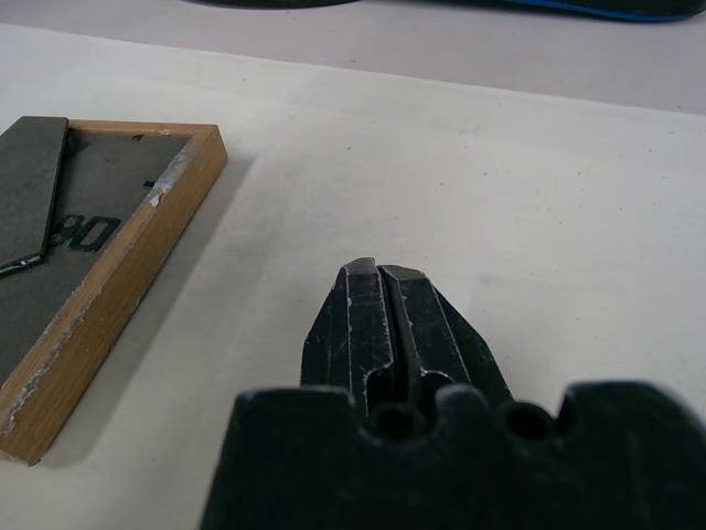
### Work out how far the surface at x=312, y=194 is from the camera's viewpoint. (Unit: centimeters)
Roughly 18.4 centimeters from the viewpoint.

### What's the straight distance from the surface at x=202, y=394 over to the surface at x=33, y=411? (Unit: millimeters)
roughly 44 millimeters

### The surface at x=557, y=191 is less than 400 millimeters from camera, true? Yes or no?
yes

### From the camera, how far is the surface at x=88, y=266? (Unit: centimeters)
Around 14.2 centimeters.

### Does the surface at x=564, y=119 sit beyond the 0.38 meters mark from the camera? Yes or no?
no

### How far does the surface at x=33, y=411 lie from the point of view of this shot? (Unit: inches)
About 4.6 inches.

